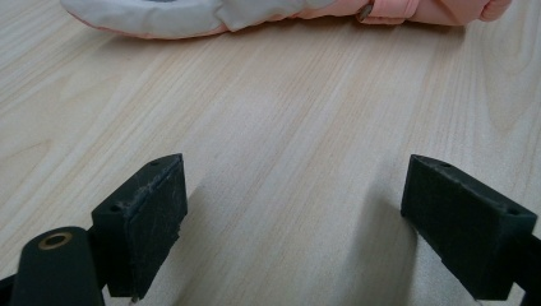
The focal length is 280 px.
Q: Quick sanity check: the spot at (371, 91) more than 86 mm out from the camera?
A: Yep
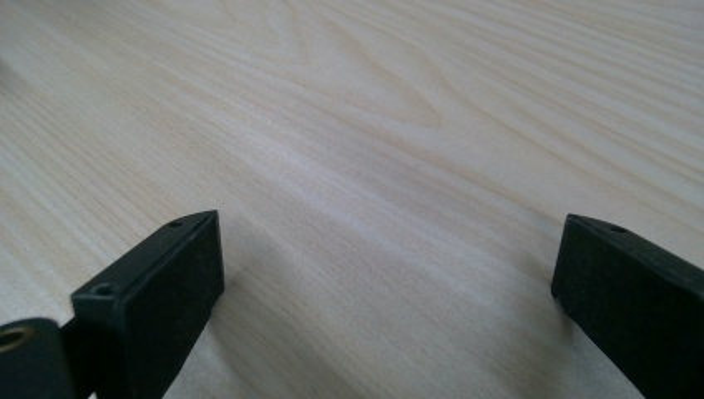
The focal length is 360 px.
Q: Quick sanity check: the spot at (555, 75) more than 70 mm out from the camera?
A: Yep
